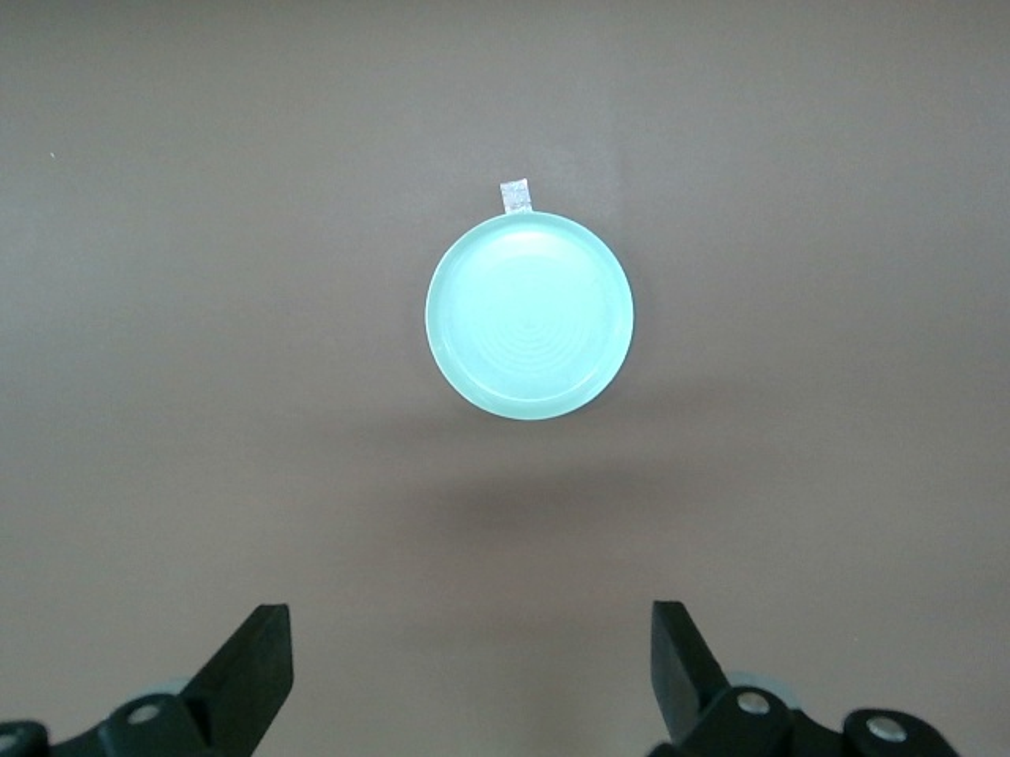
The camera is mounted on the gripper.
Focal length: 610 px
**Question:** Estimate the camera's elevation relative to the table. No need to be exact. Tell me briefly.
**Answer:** The camera is at 56 centimeters.

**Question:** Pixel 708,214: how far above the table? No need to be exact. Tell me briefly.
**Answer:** It's 0 centimeters up.

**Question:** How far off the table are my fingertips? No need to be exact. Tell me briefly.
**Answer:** The drop is 41 centimeters.

